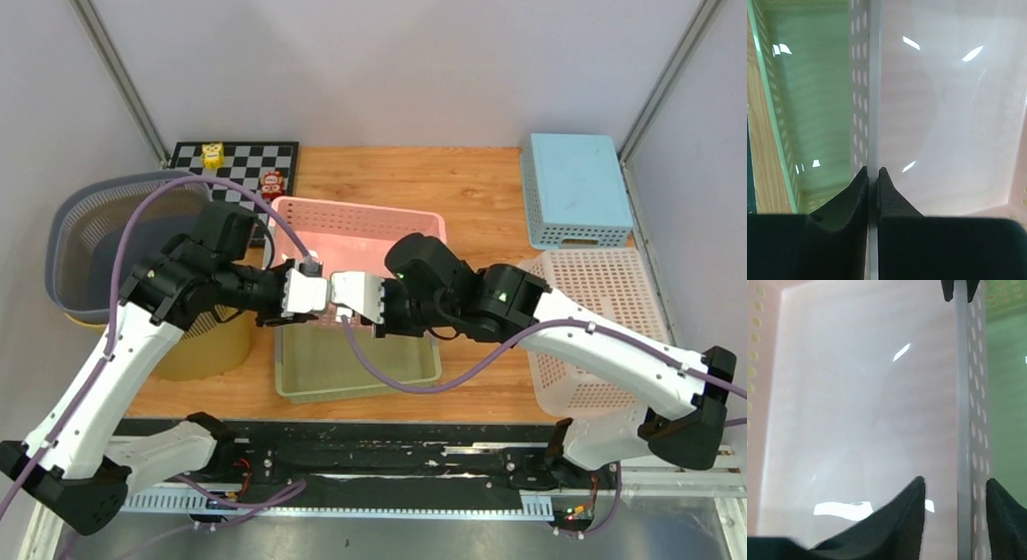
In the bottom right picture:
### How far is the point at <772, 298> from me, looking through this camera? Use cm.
32.9 centimeters, roughly.

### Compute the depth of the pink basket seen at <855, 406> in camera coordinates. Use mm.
The depth is 275 millimeters.

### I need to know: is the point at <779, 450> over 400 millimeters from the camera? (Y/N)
N

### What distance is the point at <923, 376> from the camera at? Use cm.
The depth is 24.9 centimeters.

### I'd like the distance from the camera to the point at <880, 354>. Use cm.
It's roughly 27.3 centimeters from the lens.

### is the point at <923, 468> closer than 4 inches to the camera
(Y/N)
N

